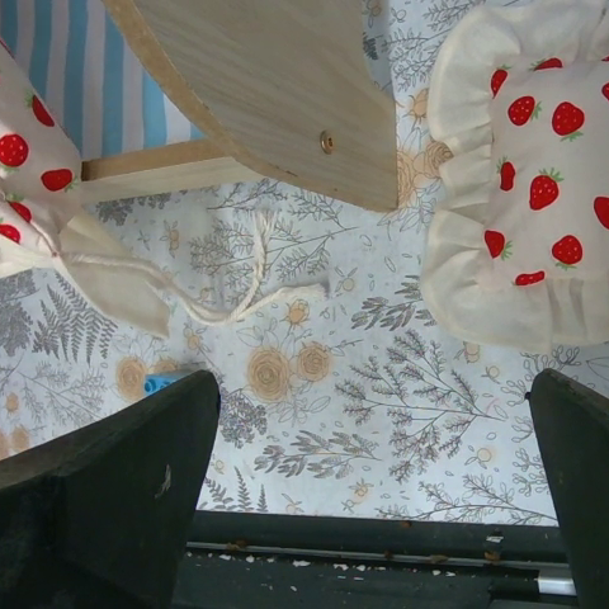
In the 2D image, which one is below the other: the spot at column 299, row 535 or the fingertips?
The spot at column 299, row 535.
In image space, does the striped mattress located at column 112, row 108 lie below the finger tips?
No.
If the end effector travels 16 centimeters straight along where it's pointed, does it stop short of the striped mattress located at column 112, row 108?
Yes.
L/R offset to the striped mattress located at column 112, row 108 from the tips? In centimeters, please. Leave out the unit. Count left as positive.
+17.4
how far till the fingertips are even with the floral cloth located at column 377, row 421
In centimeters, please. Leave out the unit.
10.6
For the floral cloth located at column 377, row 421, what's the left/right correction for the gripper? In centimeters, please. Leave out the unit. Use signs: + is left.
-0.1
